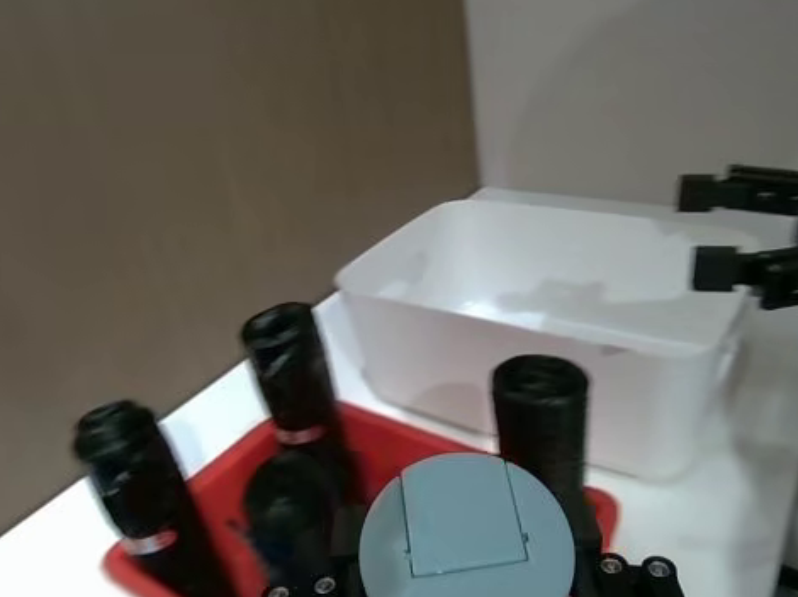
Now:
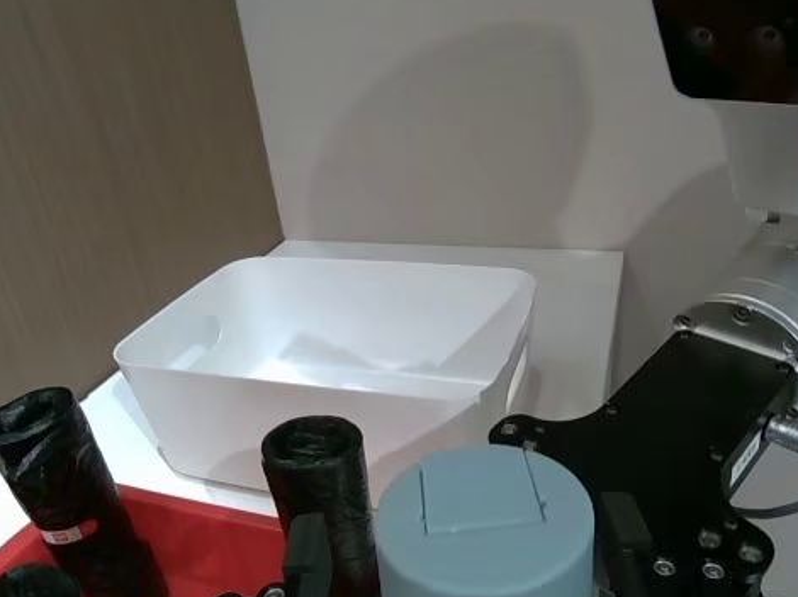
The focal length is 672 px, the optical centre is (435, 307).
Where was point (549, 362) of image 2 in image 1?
[760, 337]
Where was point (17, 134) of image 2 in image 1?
[264, 71]
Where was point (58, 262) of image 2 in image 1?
[287, 191]
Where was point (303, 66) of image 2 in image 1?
[520, 11]
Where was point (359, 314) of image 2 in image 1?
[562, 265]
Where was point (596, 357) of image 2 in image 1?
out of view
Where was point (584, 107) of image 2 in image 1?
out of view
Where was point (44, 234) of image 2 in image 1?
[278, 166]
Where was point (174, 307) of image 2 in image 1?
[389, 242]
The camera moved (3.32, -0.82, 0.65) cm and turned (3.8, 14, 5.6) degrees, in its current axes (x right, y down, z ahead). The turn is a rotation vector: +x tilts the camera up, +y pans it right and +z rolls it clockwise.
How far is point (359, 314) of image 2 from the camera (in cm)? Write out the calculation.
In image 1: (562, 265)
Lens distortion: small
Corrected for the turn = (562, 265) rotated by (-3.8, -14, -5.6) degrees = (394, 306)
Disparity in x = 394 - 359 = 35 px
Pixels from centre = 394 - 435 = -41 px
Depth = (focal length * move right - pixels from centre * move ahead) / disparity = (672 * 3.32 - (-41) * 0.65) / 35 = (2231.04 - (-26.65)) / 35 = 2257.69 / 35 = 64.5 cm
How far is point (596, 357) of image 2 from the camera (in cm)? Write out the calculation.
In image 1: out of view, so can't triangulate
Depth ≈ 67.7 cm
